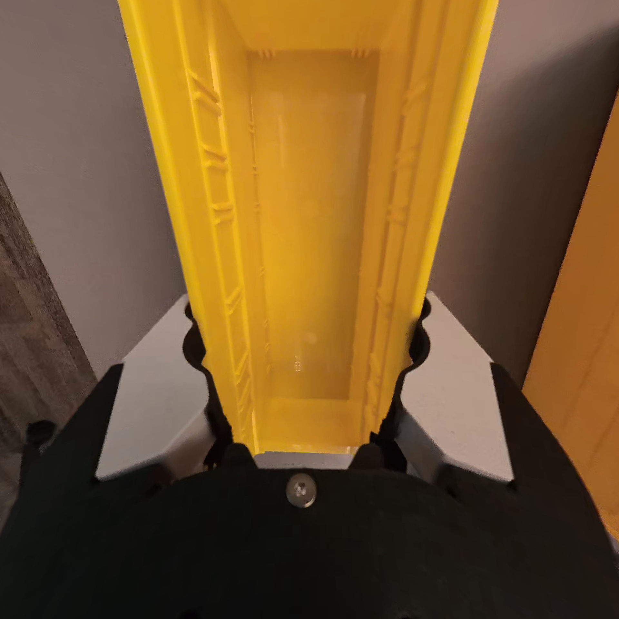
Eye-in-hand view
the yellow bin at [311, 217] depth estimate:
0.183m.
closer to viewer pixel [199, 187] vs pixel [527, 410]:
Pixel [527, 410].
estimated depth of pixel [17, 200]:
0.192m.
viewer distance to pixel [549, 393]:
0.212m.
